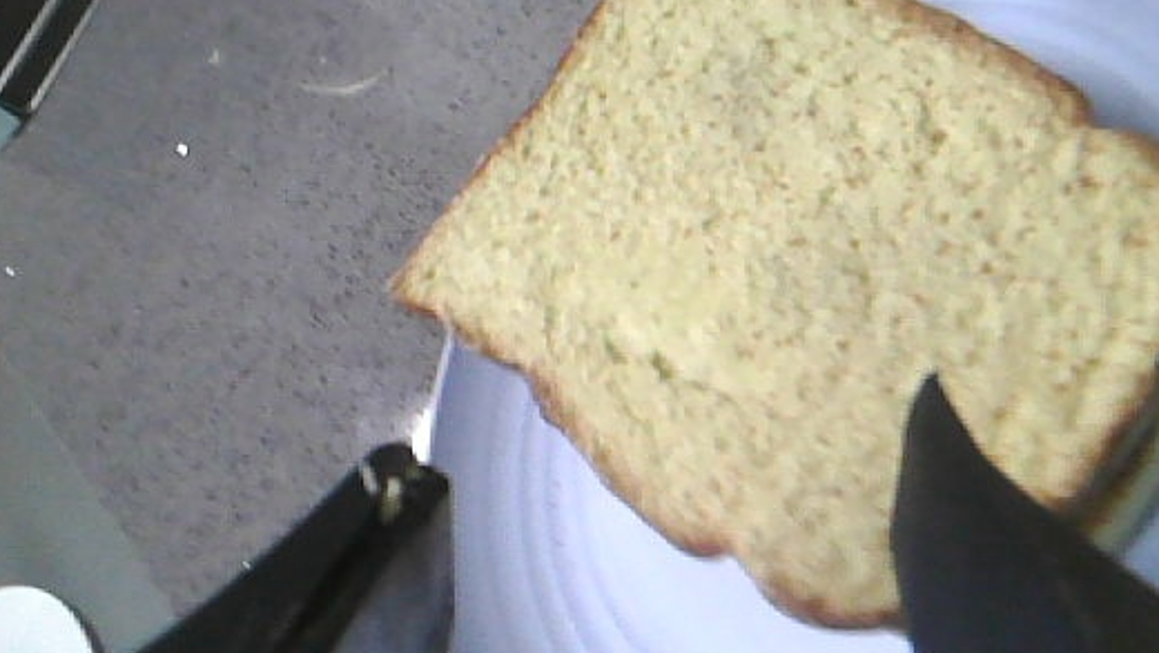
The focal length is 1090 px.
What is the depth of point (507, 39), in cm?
42.7
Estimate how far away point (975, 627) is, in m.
0.090
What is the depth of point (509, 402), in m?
0.310
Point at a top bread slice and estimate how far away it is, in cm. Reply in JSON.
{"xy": [785, 195], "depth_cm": 21.8}
